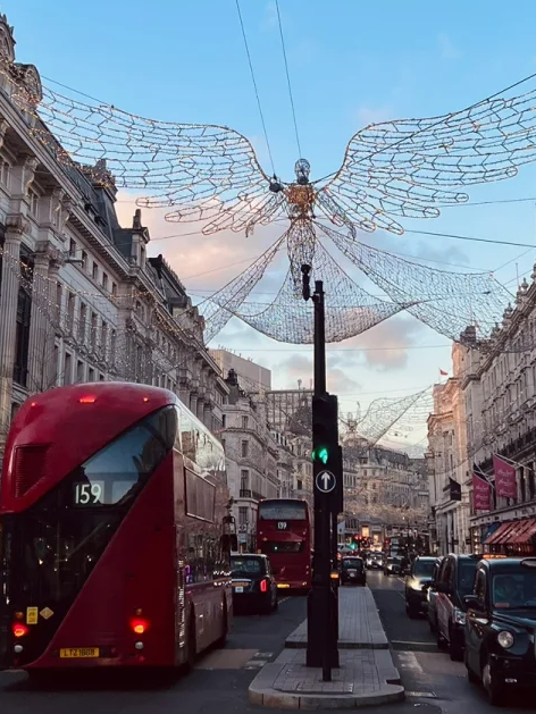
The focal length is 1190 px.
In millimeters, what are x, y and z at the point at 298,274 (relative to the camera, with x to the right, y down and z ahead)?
(500, -1392, 19903)

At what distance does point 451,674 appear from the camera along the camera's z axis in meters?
19.7

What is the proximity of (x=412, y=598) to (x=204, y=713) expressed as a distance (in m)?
25.0

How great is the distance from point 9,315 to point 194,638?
3106cm

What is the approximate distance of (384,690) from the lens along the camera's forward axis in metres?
15.7

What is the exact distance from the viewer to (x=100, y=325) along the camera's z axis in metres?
64.7

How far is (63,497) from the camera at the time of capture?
1695 centimetres

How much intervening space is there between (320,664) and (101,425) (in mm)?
4750

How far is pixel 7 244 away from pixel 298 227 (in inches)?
1283

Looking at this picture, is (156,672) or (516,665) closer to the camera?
(516,665)

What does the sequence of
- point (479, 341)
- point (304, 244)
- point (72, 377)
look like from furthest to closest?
point (72, 377) > point (479, 341) > point (304, 244)

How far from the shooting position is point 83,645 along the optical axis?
17.0 metres

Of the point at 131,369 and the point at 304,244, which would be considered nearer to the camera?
the point at 304,244

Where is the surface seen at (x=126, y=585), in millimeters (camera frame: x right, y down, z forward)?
(-1950, 3091, 17007)

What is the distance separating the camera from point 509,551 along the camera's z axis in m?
66.4

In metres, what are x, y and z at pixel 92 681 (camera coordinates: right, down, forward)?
(-2.66, 4.83, 18.85)

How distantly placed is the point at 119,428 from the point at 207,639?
21.7 feet

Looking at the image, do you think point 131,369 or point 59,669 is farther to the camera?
point 131,369

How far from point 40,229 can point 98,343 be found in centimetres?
1022

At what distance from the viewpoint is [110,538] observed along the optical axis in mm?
16930

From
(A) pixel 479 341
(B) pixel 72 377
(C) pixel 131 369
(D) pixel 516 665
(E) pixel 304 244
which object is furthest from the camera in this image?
(B) pixel 72 377

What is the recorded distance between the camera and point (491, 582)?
16.7 m

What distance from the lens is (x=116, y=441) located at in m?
17.0
